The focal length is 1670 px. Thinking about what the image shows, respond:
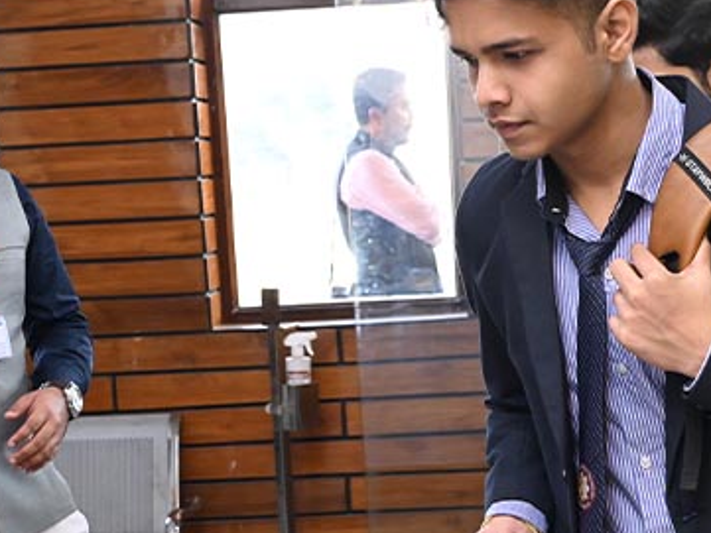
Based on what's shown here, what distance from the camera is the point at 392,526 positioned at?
178 inches

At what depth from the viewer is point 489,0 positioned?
1.68 meters

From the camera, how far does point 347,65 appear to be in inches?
177

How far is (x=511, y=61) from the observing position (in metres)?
1.69

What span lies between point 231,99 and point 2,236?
1802mm

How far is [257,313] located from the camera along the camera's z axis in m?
4.97

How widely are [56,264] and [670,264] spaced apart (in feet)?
6.76

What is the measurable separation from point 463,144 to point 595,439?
2.76 meters

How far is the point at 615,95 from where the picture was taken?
5.76 feet

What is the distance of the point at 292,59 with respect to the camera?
5.01m

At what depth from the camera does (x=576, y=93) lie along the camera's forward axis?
1.69m

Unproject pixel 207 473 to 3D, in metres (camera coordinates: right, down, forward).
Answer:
(-0.43, 0.60, 4.84)

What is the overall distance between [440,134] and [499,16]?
2.78 meters

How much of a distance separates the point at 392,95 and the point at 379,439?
3.02 feet

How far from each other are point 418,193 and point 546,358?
2721mm

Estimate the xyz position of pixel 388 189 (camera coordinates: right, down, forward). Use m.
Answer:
(0.09, -0.20, 4.46)

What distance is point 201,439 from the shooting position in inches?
191

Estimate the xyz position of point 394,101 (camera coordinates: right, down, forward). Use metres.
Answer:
(0.11, -0.44, 4.47)
